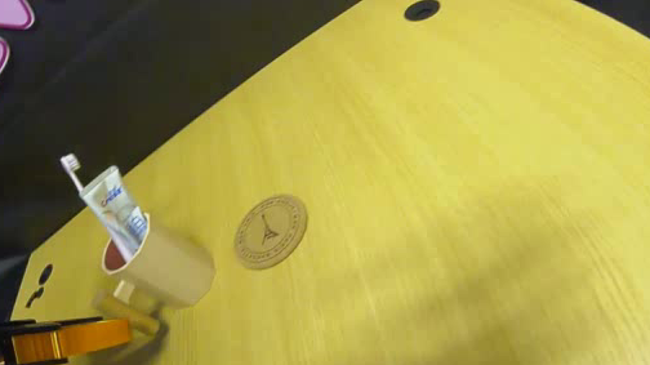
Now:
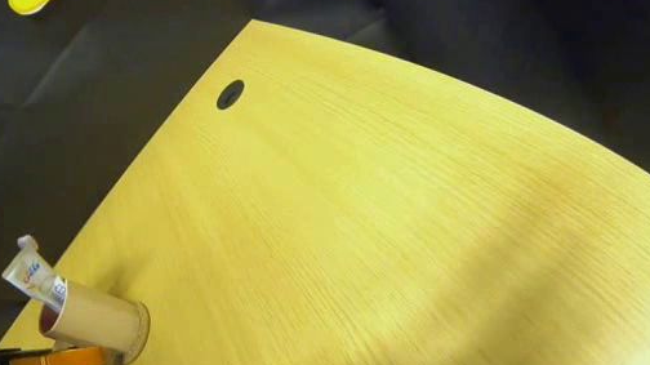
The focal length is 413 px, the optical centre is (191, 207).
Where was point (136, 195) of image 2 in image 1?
[287, 85]
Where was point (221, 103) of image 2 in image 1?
[409, 16]
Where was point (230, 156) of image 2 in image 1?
[423, 61]
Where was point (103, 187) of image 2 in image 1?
[243, 75]
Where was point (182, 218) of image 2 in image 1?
[356, 110]
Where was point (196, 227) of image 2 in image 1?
[377, 120]
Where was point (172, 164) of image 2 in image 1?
[341, 61]
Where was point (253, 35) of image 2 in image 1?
out of view
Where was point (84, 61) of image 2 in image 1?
out of view
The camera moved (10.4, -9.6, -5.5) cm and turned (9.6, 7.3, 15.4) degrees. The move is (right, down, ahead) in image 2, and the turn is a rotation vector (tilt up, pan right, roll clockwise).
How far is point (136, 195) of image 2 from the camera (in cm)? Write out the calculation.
Same point in image 1: (287, 85)
Lens distortion: too large to triangulate
Depth by eye ≈ 62.5 cm
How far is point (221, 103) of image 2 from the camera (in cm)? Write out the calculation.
Same point in image 1: (409, 16)
Lens distortion: too large to triangulate
Depth by eye ≈ 54.8 cm
